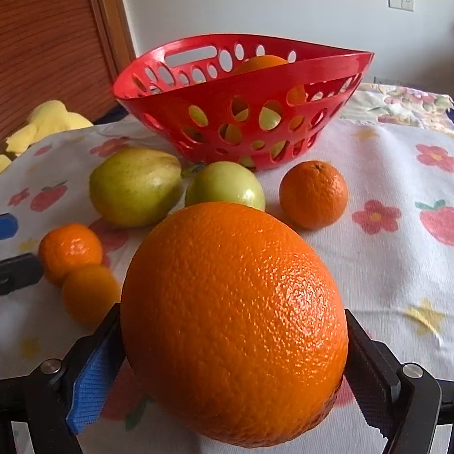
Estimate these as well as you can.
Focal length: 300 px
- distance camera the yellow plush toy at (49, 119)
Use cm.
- Maybe 60.4 centimeters.
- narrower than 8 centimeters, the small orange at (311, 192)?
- yes
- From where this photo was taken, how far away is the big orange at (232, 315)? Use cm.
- It's 7.2 centimeters away.
